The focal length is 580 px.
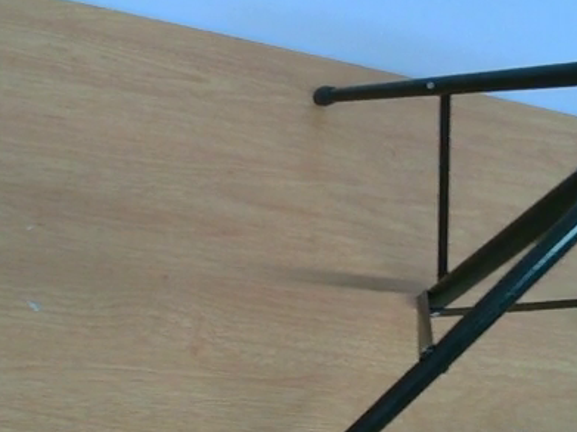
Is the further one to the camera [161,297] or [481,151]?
[481,151]

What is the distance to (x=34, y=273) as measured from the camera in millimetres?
372

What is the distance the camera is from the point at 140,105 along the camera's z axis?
19.06 inches

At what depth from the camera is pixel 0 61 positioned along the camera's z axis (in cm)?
45.9

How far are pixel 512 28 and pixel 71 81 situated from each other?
41.7 centimetres

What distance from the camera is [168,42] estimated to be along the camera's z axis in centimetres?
53.6

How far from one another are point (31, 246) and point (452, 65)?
1.494 ft

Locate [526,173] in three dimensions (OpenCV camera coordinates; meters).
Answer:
(0.238, -0.042, 0.610)

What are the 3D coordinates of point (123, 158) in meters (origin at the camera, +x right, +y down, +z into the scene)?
(-0.130, -0.045, 0.449)

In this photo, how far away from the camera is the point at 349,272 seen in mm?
464

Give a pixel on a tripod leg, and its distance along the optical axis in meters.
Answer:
[461,341], 0.288 meters

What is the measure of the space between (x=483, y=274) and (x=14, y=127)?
0.36 metres

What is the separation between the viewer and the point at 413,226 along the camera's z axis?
0.52 meters

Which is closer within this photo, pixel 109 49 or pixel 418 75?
pixel 109 49

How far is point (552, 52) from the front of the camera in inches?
24.39

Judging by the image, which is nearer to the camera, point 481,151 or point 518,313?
point 518,313

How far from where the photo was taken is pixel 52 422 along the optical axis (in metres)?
0.33

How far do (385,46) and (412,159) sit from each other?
12.3cm
